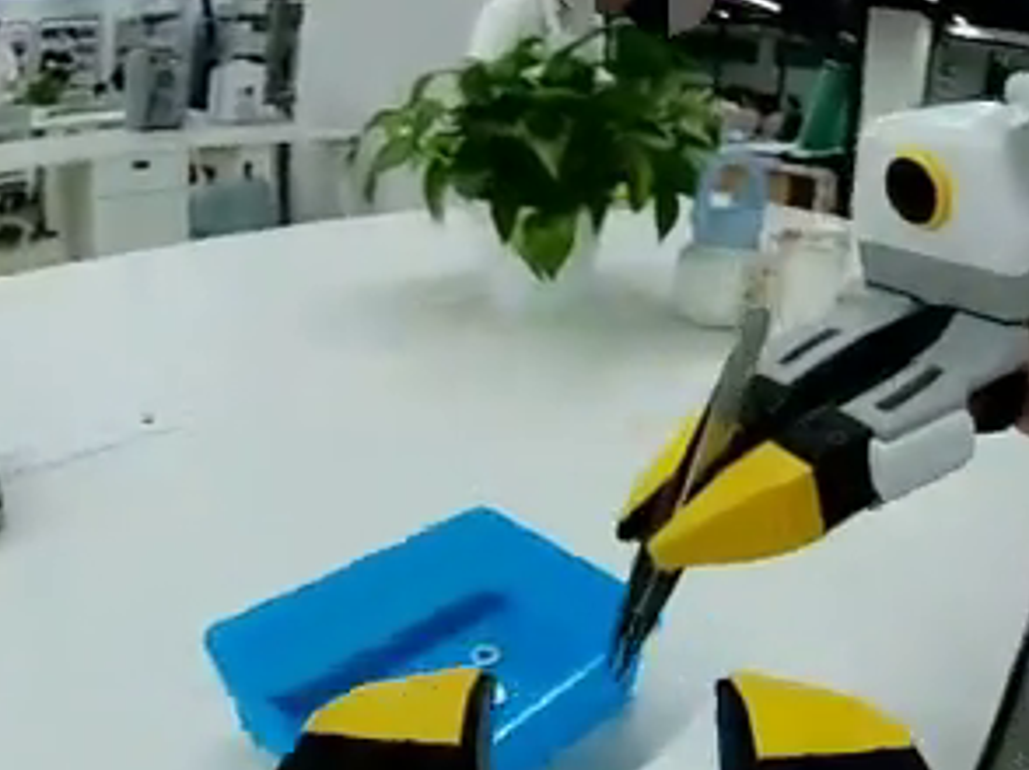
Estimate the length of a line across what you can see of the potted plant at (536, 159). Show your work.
Actual size ≈ 33.6 cm
Endpoints: (423, 200), (710, 98)
Apparent size = √((710 − 423)² + (200 − 98)²) = 305 px
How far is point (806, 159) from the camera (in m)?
2.010
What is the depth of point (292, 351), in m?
0.651
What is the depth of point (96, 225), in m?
2.026
